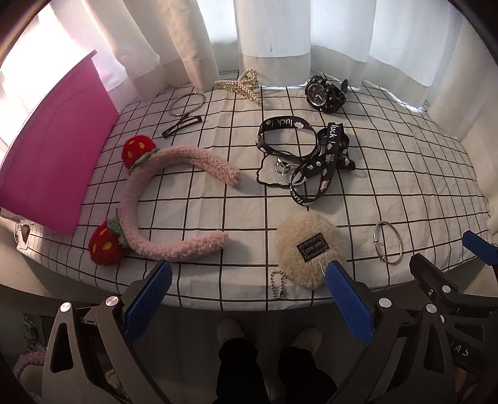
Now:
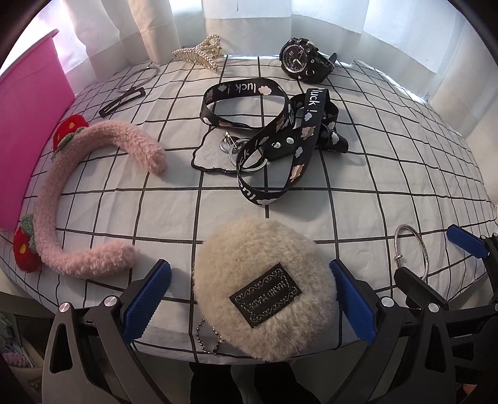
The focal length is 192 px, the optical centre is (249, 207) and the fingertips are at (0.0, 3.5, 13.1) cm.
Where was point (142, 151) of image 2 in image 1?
[224, 172]
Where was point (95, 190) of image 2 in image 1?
[179, 198]
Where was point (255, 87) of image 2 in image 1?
[291, 122]
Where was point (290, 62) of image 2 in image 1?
[313, 96]
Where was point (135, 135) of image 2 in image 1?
[216, 160]
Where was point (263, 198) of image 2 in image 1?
[306, 201]
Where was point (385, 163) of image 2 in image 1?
[382, 174]
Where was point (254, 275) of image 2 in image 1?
[308, 237]
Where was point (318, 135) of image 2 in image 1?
[336, 160]
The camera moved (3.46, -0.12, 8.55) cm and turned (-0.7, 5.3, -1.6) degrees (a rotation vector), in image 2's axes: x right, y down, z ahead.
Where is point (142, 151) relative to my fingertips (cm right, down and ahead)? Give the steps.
Match in image 1: (224, 172)
Lens distortion: too large to triangulate
Estimated depth: about 12.3 cm
Right of the camera: about -8.0 cm
Down from the camera: about -4.2 cm
Offset = (right, down, depth) - fingertips = (-8.0, -4.2, 12.3) - (0.0, 3.5, 13.1) = (-8.0, -7.7, -0.8) cm
Is that point where the fingertips would close? no
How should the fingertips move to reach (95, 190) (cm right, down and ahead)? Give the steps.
Match in image 1: (179, 198)
Lens distortion: too large to triangulate
Estimated depth: about 13.4 cm
Right of the camera: about -14.2 cm
Down from the camera: about -1.6 cm
Offset = (right, down, depth) - fingertips = (-14.2, -1.6, 13.4) - (0.0, 3.5, 13.1) = (-14.2, -5.1, 0.3) cm
Is that point where the fingertips would close? no
